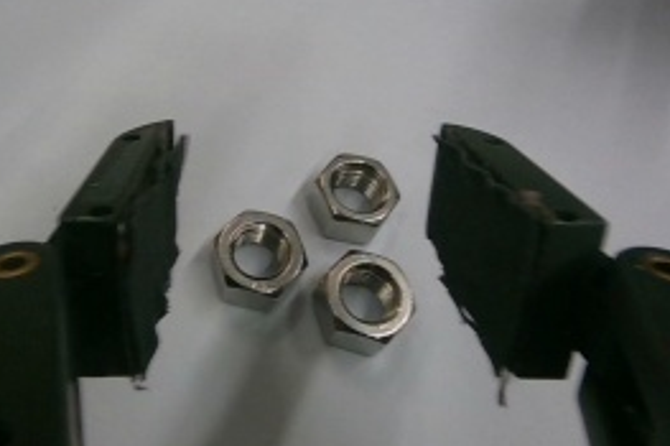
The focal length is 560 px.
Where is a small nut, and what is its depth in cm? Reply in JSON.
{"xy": [263, 230], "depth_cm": 14.0}
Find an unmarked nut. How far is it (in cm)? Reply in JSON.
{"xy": [355, 197], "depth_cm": 15.4}
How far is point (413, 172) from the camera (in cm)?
16.4
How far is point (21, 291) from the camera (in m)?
0.062
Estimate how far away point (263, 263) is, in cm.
14.2
